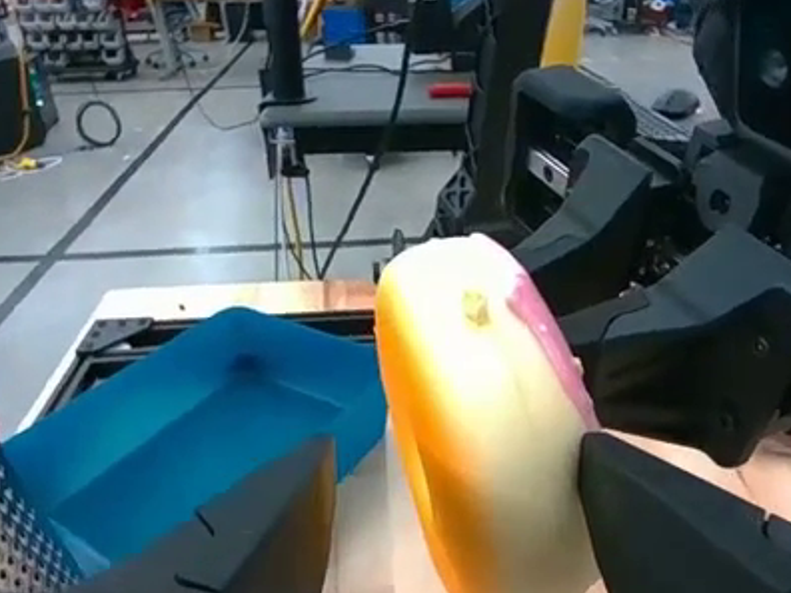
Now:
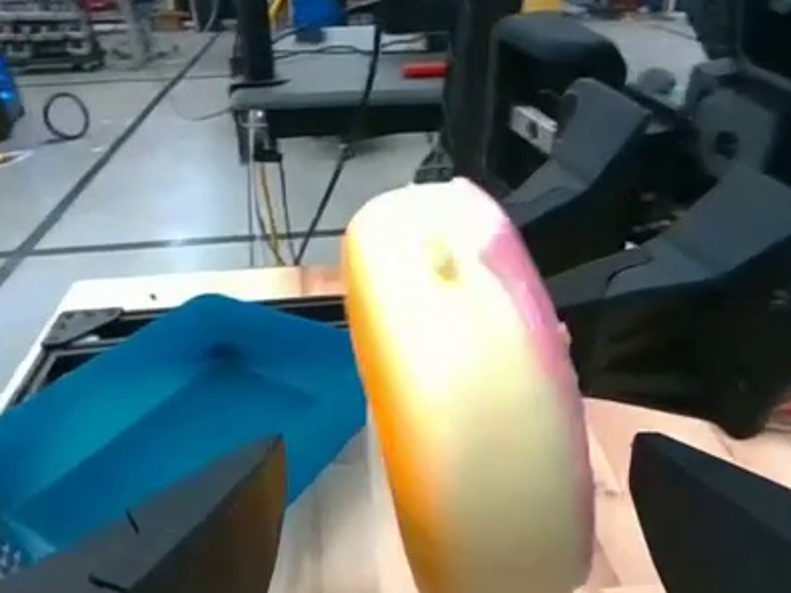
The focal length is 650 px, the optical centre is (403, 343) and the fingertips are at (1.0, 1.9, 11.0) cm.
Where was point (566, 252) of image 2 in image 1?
[568, 295]
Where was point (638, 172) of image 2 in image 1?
[641, 222]
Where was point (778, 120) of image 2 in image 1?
[764, 184]
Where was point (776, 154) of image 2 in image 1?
[762, 214]
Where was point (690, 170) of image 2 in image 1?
[691, 219]
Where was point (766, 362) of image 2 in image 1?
[749, 399]
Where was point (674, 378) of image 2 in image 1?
[668, 410]
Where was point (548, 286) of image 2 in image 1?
[563, 329]
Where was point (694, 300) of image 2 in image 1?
[685, 343]
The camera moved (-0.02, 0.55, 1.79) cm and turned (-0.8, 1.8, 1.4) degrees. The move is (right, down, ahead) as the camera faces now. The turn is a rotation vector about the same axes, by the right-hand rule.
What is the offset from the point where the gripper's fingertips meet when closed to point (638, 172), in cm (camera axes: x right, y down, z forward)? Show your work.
Match in image 1: (641, 222)
Lens distortion: small
With the camera's turn undone = (641, 222) rotated by (0.8, -1.8, -1.4) degrees = (616, 208)
Disparity in y = 208 - 172 = 36 px
Pixels from centre = 208 - 343 = -135 px
Depth = (focal length × move down - pixels from centre × move ahead) / disparity = (650 × 0.55 - (-135) × 1.79) / 36 = (357.5 - (-241.65)) / 36 = 599.15 / 36 = 16.6 cm
Right of the camera = (x - centre x) × depth / focal length = (638 - 403) × 16.6 / 650 = 6.0 cm
Down from the camera = (y - centre y) × depth / focal length = (172 - 343) × 16.6 / 650 = -4.4 cm
From the fingertips = (right, down, depth) - fingertips = (6.0, -4.4, 16.6) - (1.0, 1.9, 11.0) = (5.0, -6.3, 5.6) cm
Would the fingertips close on that exact spot? no
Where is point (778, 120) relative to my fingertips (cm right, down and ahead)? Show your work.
Match in image 1: (764, 184)
Lens distortion: small
With the camera's turn undone = (764, 184) rotated by (0.8, -1.8, -1.4) degrees = (735, 169)
Disparity in y = 169 - 120 = 49 px
Pixels from centre = 169 - 343 = -174 px
Depth = (focal length × move down - pixels from centre × move ahead) / disparity = (650 × 0.55 - (-174) × 1.79) / 49 = (357.5 - (-311.46)) / 49 = 668.96 / 49 = 13.7 cm
Right of the camera = (x - centre x) × depth / focal length = (778 - 403) × 13.7 / 650 = 7.9 cm
Down from the camera = (y - centre y) × depth / focal length = (120 - 343) × 13.7 / 650 = -4.7 cm
From the fingertips = (right, down, depth) - fingertips = (7.9, -4.7, 13.7) - (1.0, 1.9, 11.0) = (6.9, -6.6, 2.7) cm
Would the fingertips close on that exact spot? no
